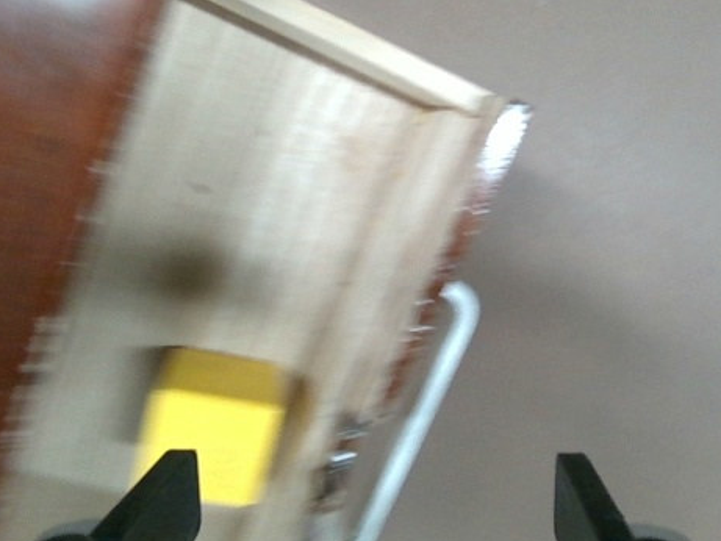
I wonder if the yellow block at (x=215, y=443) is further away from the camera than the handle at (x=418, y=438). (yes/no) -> no
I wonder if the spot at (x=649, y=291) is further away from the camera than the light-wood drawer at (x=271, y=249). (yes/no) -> yes
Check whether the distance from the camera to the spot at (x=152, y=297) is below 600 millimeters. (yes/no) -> yes
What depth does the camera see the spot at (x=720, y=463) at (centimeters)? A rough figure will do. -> 49 centimeters
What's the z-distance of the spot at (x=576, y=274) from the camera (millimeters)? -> 436 millimeters
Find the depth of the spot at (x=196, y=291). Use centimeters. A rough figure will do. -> 30 centimeters
